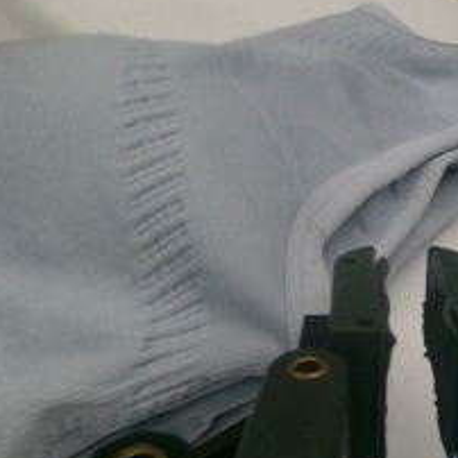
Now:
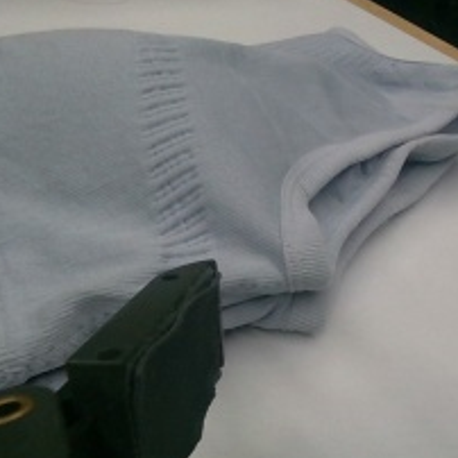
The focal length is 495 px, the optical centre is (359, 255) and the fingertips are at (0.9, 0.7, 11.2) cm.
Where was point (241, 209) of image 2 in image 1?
[239, 276]
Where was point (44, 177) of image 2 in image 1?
[13, 236]
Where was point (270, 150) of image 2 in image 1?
[277, 186]
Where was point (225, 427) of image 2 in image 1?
out of view
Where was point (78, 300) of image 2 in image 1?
[40, 411]
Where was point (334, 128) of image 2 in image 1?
[358, 141]
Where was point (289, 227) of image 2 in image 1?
[296, 292]
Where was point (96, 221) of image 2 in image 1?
[72, 288]
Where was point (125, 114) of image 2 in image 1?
[104, 156]
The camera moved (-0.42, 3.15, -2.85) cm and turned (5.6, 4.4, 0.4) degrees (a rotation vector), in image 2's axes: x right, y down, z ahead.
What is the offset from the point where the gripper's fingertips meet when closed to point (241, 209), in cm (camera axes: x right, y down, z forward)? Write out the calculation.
In image 1: (239, 276)
Lens distortion: small
With the camera's turn undone = (239, 276) rotated by (-5.6, -4.4, -0.4) degrees = (197, 327)
Parallax in y = 327 - 209 = 118 px
Pixels from centre = 327 - 255 = 72 px
Depth = (focal length × move down - pixels from centre × move ahead) / parallax = (495 × 3.15 - 72 × (-2.85)) / 118 = (1559.25 - (-205.2)) / 118 = 1764.45 / 118 = 15.0 cm
Right of the camera = (x - centre x) × depth / focal length = (241 - 359) × 15.0 / 495 = -3.6 cm
Down from the camera = (y - centre y) × depth / focal length = (209 - 255) × 15.0 / 495 = -1.4 cm
From the fingertips = (right, down, depth) - fingertips = (-3.6, -1.4, 15.0) - (0.9, 0.7, 11.2) = (-4.5, -2.1, 3.8) cm
Is that point where the fingertips would close? no
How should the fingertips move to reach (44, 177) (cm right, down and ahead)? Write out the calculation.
In image 1: (13, 236)
Lens distortion: small
With the camera's turn undone = (13, 236) rotated by (-5.6, -4.4, -0.4) degrees = (-47, 287)
Parallax in y = 287 - 177 = 110 px
Pixels from centre = 287 - 255 = 32 px
Depth = (focal length × move down - pixels from centre × move ahead) / parallax = (495 × 3.15 - 32 × (-2.85)) / 110 = (1559.25 - (-91.2)) / 110 = 1650.45 / 110 = 15.0 cm
Right of the camera ≈ -9.7 cm
Down from the camera ≈ -2.4 cm
From the fingertips = (right, down, depth) - fingertips = (-9.7, -2.4, 15.0) - (0.9, 0.7, 11.2) = (-10.6, -3.1, 3.8) cm
Is that point where the fingertips would close? no
